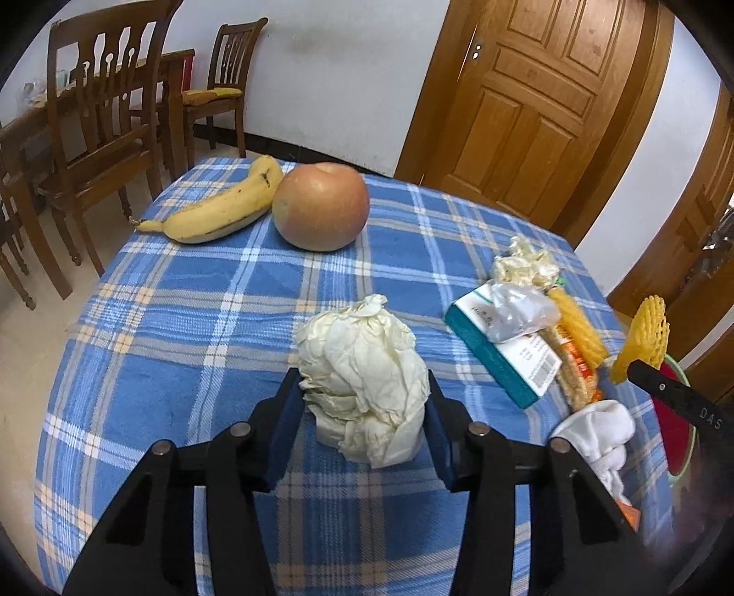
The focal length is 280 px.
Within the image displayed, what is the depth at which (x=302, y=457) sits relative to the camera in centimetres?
11.8

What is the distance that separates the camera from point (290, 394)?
98 mm

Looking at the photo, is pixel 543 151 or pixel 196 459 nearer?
pixel 196 459

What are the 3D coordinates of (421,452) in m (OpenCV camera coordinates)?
(0.030, 0.078, 0.131)

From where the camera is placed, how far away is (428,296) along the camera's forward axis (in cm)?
20.6

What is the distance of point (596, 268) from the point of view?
3.514 feet

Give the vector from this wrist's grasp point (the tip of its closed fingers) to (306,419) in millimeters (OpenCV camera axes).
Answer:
(-28, 23, 0)

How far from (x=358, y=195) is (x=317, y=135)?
1.458 m

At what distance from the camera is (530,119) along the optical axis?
0.988 meters

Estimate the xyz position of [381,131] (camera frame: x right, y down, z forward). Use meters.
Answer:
(0.087, -0.838, 1.192)

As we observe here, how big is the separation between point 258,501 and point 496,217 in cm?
39.3

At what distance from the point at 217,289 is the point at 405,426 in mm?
143

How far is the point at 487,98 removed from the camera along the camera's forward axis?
1.028m

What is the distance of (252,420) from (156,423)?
79 millimetres

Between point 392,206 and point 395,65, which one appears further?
point 395,65

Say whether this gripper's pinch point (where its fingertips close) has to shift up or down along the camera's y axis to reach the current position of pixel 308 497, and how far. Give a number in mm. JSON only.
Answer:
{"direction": "down", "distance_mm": 55}

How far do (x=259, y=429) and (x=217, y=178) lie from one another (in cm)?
28.2

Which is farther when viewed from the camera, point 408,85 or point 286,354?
point 408,85

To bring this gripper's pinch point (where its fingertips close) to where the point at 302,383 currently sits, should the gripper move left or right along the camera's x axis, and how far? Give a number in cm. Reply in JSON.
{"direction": "left", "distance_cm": 2.5}

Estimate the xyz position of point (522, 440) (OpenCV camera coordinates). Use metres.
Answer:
(0.101, 0.087, 0.144)

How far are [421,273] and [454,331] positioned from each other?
0.189 ft

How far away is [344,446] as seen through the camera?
0.346 feet

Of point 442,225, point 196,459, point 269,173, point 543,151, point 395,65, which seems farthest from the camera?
point 543,151

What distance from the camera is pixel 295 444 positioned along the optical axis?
121 mm

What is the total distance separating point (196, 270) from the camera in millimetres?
172

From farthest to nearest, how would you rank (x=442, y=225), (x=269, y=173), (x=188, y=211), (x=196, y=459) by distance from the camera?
(x=442, y=225) > (x=269, y=173) > (x=188, y=211) > (x=196, y=459)

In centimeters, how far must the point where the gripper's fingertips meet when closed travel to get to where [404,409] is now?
3.8
